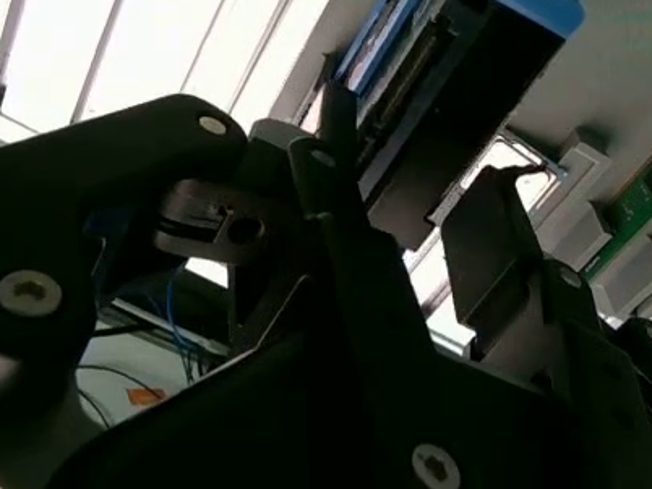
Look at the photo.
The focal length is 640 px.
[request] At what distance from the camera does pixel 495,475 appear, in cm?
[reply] 7.3 cm
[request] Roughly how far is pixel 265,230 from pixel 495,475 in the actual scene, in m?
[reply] 0.057 m
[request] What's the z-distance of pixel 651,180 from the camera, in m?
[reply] 0.272 m
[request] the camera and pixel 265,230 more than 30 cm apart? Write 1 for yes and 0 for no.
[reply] 0
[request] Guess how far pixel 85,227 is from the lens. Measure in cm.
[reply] 8.9 cm
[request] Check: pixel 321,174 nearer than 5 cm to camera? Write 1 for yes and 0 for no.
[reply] 0
